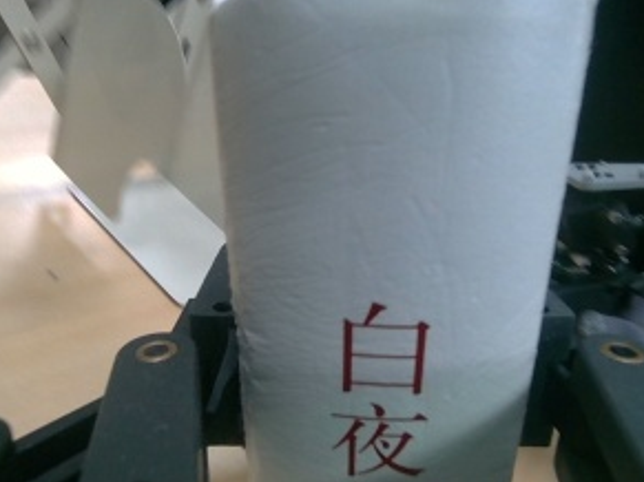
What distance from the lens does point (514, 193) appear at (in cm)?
5.7

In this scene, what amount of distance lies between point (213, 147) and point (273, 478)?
32.0 centimetres

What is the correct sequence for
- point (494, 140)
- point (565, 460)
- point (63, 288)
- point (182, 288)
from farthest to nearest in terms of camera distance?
point (182, 288) > point (63, 288) > point (565, 460) > point (494, 140)

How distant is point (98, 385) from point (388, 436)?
0.206 meters

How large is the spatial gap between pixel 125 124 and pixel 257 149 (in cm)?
24.6

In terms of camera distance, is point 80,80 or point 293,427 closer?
point 293,427

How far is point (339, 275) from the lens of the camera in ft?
0.197

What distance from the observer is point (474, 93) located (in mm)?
51

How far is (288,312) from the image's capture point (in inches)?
2.49

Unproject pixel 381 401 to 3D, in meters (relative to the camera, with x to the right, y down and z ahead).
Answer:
(0.008, 0.022, 0.067)

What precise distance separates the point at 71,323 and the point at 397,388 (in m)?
0.236

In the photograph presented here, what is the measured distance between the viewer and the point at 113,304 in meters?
0.275

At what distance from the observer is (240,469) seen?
0.227 metres

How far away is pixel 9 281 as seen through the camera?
25.3cm

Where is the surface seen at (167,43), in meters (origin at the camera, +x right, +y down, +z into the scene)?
(-0.078, -0.100, 0.241)

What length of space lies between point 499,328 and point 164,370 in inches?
1.79

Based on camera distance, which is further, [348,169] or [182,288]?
[182,288]

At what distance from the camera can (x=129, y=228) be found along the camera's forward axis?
12.92 inches

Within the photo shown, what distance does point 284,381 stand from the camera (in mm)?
68

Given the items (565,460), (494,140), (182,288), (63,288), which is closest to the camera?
(494,140)

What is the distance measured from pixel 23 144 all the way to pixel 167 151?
4.12 inches

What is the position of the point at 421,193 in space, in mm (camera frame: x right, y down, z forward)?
(11, -5, 56)

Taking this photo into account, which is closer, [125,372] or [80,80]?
[125,372]
